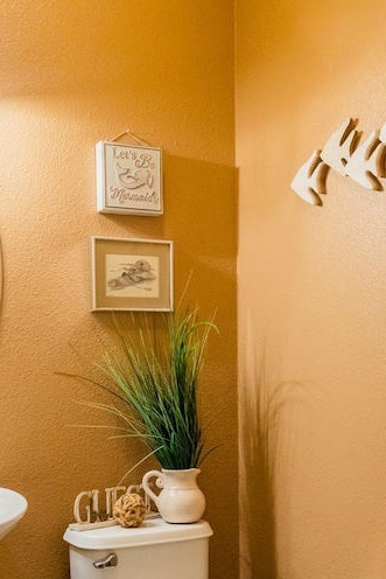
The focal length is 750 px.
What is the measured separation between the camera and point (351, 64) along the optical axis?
219cm

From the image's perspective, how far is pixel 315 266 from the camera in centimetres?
228

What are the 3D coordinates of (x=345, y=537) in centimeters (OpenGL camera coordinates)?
(43, -70, -209)

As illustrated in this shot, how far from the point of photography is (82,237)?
238cm

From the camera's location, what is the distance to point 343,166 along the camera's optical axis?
2.18 metres

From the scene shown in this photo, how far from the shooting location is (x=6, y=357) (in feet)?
7.26

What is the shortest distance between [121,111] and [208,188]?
0.39 m

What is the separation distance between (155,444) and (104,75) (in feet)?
3.87

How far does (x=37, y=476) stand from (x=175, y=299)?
0.74m

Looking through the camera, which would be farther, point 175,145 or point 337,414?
point 175,145

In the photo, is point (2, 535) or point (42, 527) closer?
point (2, 535)

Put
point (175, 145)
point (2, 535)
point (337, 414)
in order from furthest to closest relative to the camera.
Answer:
point (175, 145) → point (337, 414) → point (2, 535)

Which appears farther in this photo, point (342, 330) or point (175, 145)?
point (175, 145)

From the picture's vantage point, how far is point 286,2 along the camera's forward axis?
8.16 feet

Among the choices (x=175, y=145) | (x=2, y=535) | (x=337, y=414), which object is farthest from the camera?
(x=175, y=145)

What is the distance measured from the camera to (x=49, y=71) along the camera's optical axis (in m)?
2.39

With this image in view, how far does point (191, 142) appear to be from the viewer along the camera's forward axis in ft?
8.59

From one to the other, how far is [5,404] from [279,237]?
1004 mm

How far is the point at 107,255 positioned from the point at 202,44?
82 cm

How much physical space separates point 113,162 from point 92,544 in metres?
1.17

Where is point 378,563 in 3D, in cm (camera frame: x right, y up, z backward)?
(49, -73, -197)

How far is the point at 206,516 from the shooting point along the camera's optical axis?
2.50 meters

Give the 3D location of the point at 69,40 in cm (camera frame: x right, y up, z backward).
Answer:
(-39, 77, -244)
